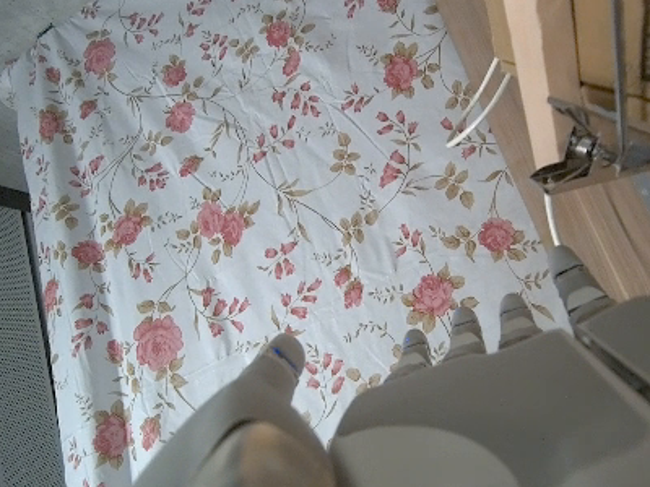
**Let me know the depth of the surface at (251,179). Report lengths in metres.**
0.639 m

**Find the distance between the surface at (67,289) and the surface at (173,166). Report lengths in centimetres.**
27.7 cm

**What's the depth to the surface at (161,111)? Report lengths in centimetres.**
74.7 cm

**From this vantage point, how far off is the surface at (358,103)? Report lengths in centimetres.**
60.0 cm

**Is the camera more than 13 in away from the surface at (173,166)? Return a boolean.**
True

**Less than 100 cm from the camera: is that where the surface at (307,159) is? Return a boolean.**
True

